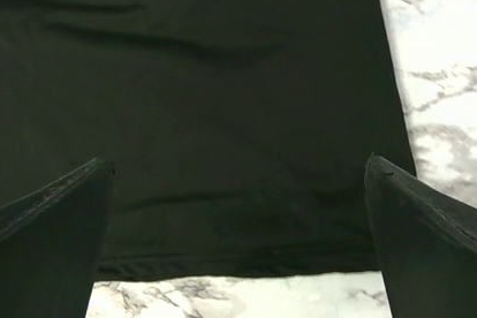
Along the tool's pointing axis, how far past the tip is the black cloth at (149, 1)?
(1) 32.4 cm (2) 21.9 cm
(2)
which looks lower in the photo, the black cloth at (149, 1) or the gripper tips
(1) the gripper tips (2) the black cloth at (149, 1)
(1)
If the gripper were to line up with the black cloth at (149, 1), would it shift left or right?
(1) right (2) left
(2)
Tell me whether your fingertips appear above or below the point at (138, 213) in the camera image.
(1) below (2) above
(2)
